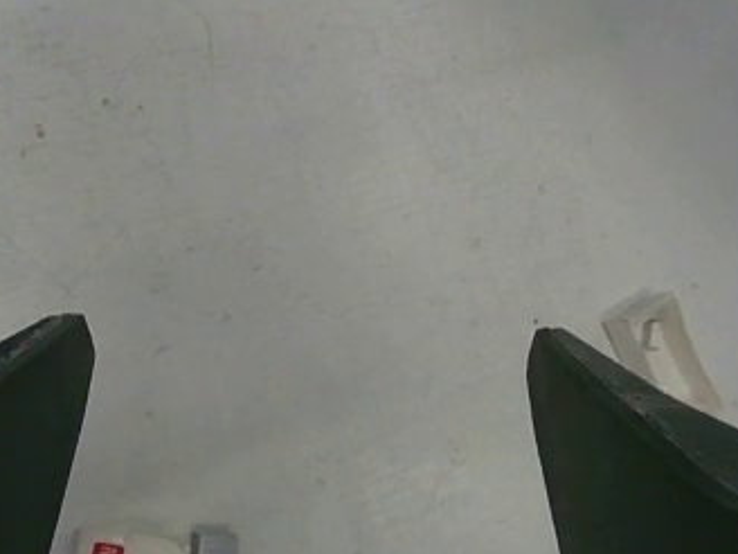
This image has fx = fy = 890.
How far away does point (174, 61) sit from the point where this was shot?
About 296 millimeters.
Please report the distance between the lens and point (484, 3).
About 369 millimeters.
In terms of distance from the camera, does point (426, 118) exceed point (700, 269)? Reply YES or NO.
NO.
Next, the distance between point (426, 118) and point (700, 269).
About 149 millimeters.
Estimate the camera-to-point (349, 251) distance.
About 314 millimeters.
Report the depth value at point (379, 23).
About 341 millimeters.
